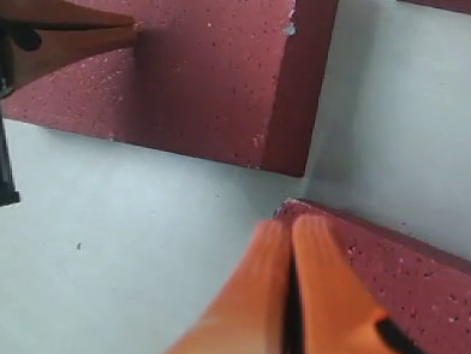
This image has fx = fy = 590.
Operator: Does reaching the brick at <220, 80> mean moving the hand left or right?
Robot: Left
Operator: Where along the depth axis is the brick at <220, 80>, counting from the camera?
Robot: 12.0 inches
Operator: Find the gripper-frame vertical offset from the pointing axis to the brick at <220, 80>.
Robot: Down: 0.9 inches
